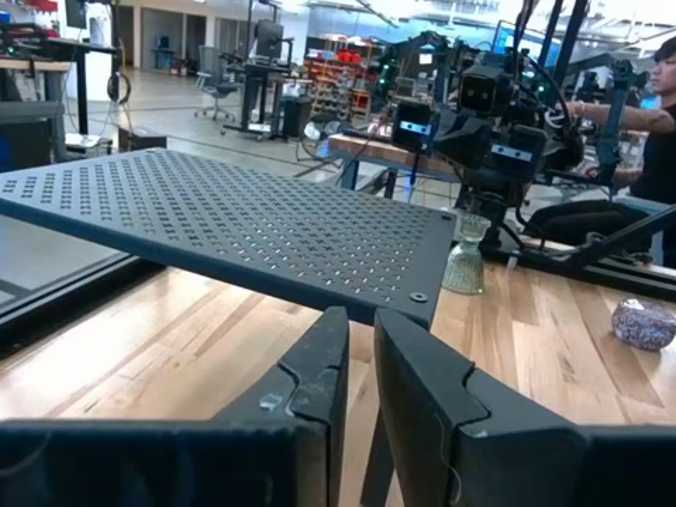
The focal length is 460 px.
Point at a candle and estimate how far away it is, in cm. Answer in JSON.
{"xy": [645, 323], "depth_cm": 49.9}
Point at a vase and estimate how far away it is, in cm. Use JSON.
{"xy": [465, 264], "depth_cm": 58.3}
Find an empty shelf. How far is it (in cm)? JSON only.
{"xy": [226, 217], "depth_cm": 30.5}
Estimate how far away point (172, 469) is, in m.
0.04
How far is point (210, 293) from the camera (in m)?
0.49
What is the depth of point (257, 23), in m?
3.60
